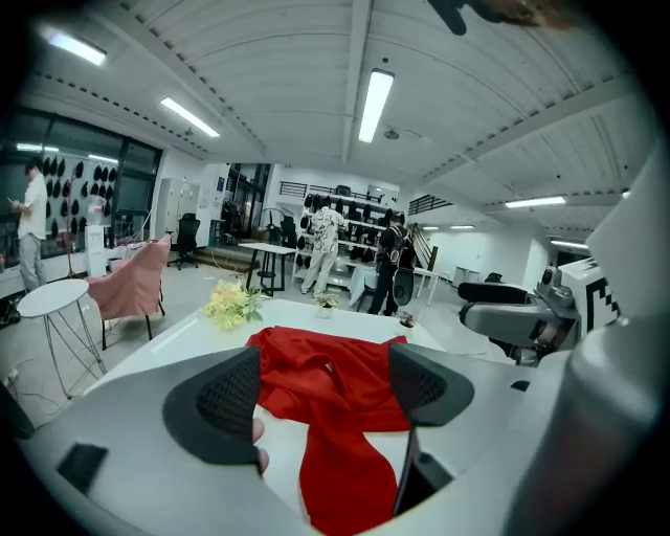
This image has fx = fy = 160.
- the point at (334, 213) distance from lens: 2.46 metres
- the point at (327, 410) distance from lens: 0.19 metres
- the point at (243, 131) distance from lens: 2.10 metres
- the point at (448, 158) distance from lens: 2.04 metres
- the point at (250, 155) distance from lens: 3.04 metres
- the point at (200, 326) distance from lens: 0.33 metres
